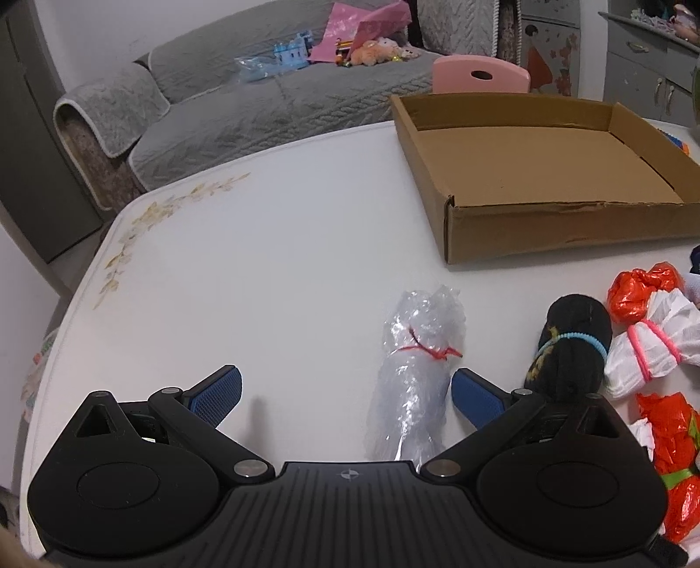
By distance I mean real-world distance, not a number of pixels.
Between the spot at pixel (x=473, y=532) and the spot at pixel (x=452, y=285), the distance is 169 mm.
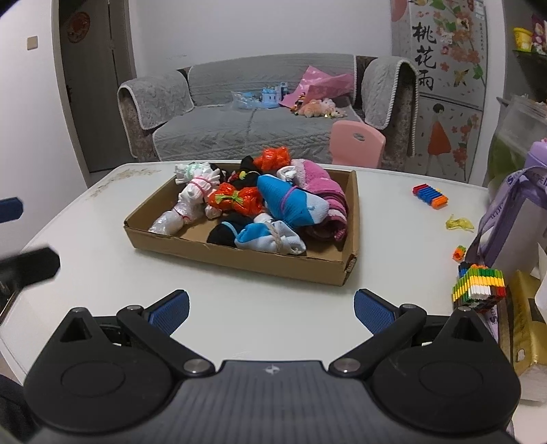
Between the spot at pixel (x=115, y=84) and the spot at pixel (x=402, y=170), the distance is 2239 mm.
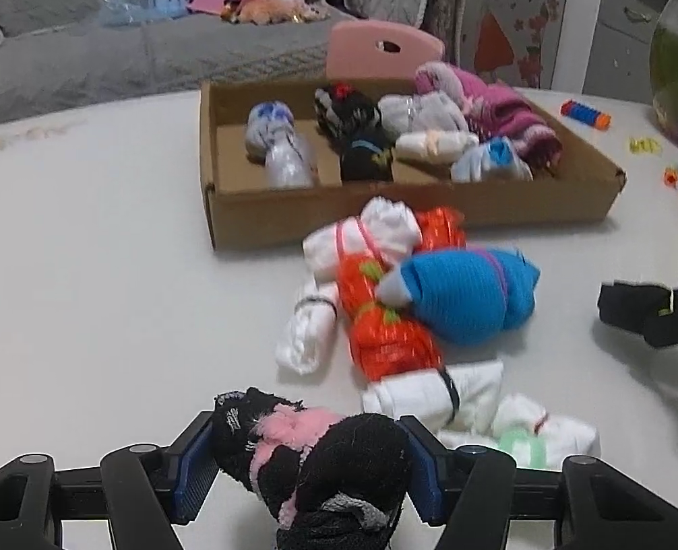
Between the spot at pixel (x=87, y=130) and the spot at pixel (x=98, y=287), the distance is 287 mm.
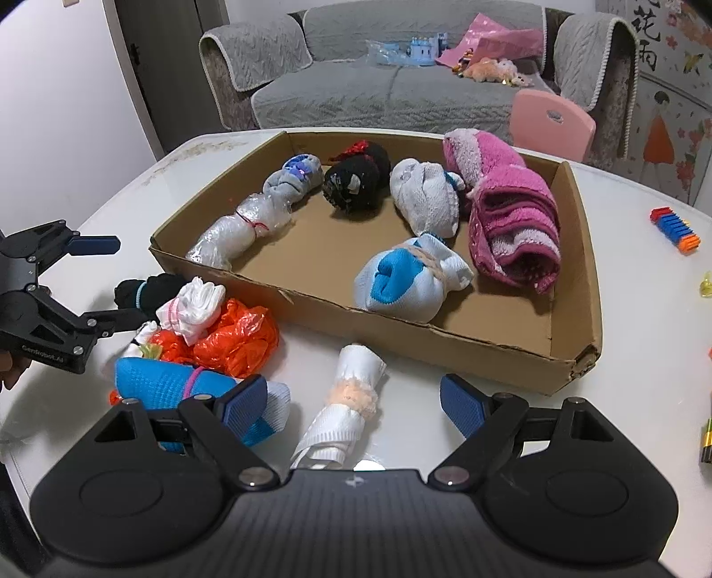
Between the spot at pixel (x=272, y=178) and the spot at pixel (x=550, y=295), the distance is 266 mm.
